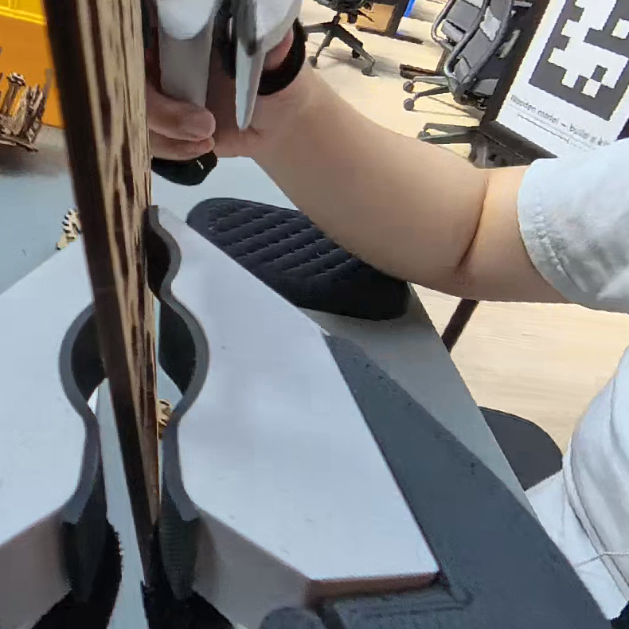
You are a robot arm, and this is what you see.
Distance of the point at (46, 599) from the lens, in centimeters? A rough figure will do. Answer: 7 cm.
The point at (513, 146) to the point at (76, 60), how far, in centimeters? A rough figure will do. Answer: 109 cm.
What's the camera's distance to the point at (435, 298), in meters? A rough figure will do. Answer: 2.11 m.
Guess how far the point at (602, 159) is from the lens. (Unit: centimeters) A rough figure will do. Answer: 47 cm.
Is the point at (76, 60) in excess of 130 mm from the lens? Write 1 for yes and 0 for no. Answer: 0
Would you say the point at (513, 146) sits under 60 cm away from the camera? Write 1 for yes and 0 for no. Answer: 0
